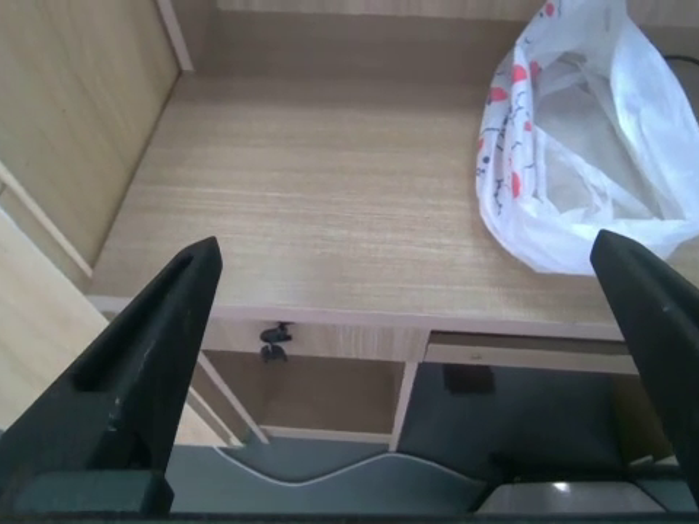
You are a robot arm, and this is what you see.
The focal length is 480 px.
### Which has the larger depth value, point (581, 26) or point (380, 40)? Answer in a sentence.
Point (380, 40), it's more distant.

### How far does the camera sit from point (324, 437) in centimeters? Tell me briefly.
99.9 cm.

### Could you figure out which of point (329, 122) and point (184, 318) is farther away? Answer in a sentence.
Point (329, 122) is further.

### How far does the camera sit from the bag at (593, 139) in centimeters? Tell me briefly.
Around 52.0 cm.

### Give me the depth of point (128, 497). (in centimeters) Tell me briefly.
Depth: 6.4 cm.

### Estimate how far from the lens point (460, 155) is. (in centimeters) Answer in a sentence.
It's roughly 52.3 cm from the lens.

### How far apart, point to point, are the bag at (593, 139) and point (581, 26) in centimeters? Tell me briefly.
Looks like 13.3 cm.

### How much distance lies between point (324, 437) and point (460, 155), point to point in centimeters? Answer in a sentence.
That's roughly 70.4 cm.

